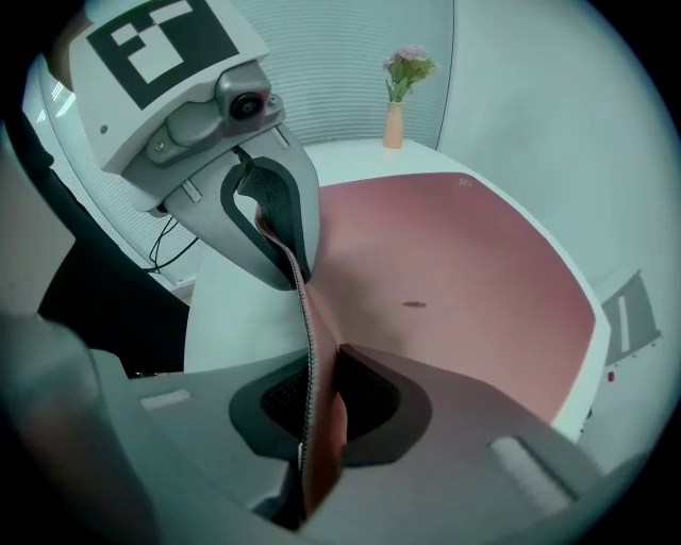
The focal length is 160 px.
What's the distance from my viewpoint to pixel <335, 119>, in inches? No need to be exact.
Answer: Approx. 23 in.
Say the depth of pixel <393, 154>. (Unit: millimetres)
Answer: Approx. 378 mm.
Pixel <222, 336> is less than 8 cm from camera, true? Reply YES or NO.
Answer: NO.
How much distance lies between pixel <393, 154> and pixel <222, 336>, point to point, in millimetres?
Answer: Approx. 522 mm.
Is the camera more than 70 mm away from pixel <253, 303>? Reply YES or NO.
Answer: YES.
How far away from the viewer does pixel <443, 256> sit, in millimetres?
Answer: Approx. 162 mm.
